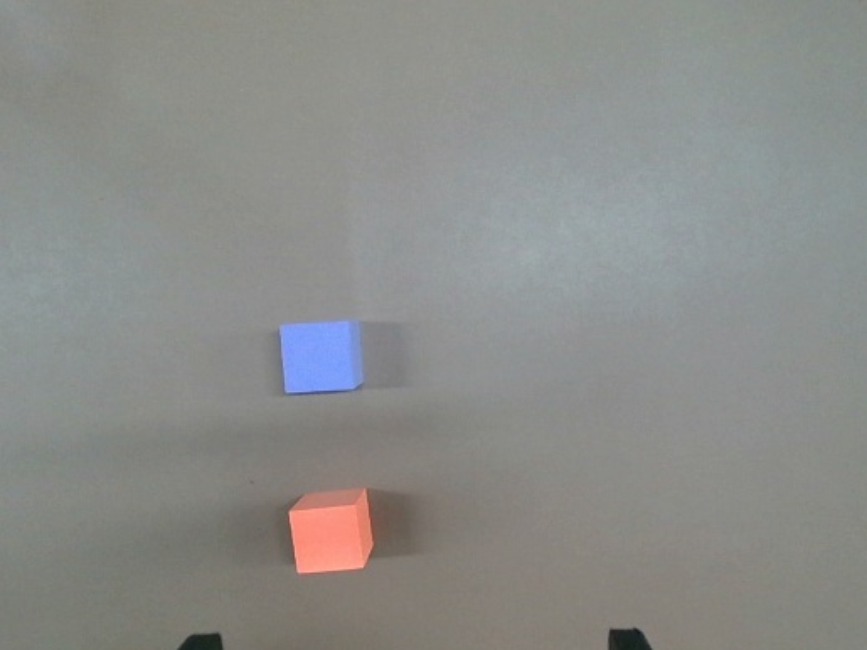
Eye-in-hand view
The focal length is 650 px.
How much do the fingers need to go left or right to get in line with the orange block at (330,531)?
Answer:
104 millimeters to the left
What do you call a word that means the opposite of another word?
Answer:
An antonym.
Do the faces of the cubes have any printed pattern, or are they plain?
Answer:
They look plain.
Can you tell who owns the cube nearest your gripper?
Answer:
No, the photo can't show that.
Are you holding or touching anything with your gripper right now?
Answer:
No, nothing is between the gripper's fingers or touching them.
